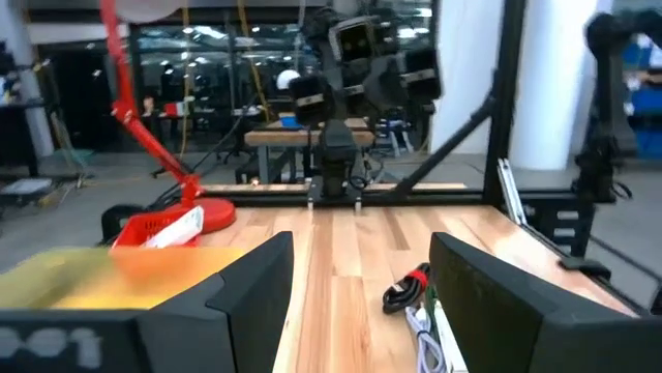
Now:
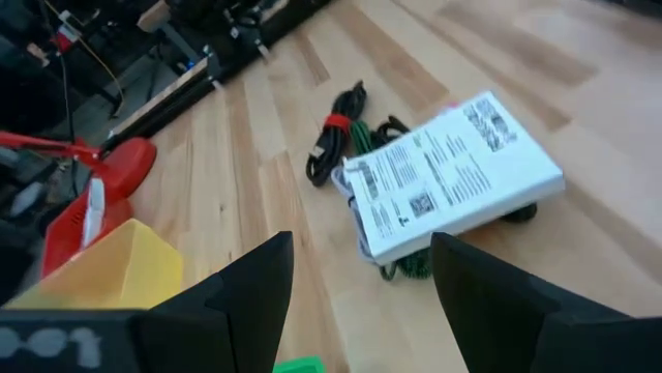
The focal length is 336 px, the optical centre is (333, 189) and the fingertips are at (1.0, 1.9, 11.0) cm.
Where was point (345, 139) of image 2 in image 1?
[422, 292]
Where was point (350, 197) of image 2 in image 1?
[421, 330]
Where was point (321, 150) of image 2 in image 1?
[400, 289]
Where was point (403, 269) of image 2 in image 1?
out of view
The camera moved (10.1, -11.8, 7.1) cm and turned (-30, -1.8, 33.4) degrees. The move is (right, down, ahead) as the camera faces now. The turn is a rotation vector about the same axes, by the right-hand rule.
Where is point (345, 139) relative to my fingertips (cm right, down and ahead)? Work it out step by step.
Same point in image 1: (422, 292)
Lens distortion: small
With the camera's turn undone = (422, 292) rotated by (30, 1.8, -33.4) degrees = (427, 50)
Parallax in y = 50 − 139 = -89 px
Pixels from centre = 50 − 189 = -139 px
Depth = (focal length × move down − pixels from centre × move ahead) / parallax = (336 × (-11.8) − (-139) × 7.1) / (-89) = (-3964.8 − (-986.9)) / (-89) = -2977.9 / (-89) = 33.5 cm
Right of the camera = (x − centre x) × depth / focal length = (345 − 333) × 33.5 / 336 = 1.2 cm
Down from the camera = (y − centre y) × depth / focal length = (139 − 189) × 33.5 / 336 = -5.0 cm
From the fingertips = (right, down, depth) − fingertips = (1.2, -5.0, 33.5) − (1.0, 1.9, 11.0) = (0.2, -6.9, 22.5) cm
Between the fingers? no
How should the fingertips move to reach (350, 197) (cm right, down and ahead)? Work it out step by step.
Same point in image 1: (421, 330)
Lens distortion: small
With the camera's turn undone = (421, 330) rotated by (30, 1.8, -33.4) degrees = (441, 84)
Parallax in y = 84 − 197 = -113 px
Pixels from centre = 84 − 189 = -105 px
Depth = (focal length × move down − pixels from centre × move ahead) / parallax = (336 × (-11.8) − (-105) × 7.1) / (-113) = (-3964.8 − (-745.5)) / (-113) = -3219.3 / (-113) = 28.5 cm
Right of the camera = (x − centre x) × depth / focal length = (350 − 333) × 28.5 / 336 = 1.4 cm
Down from the camera = (y − centre y) × depth / focal length = (197 − 189) × 28.5 / 336 = 0.7 cm
From the fingertips = (right, down, depth) − fingertips = (1.4, 0.7, 28.5) − (1.0, 1.9, 11.0) = (0.4, -1.2, 17.5) cm
Between the fingers? no
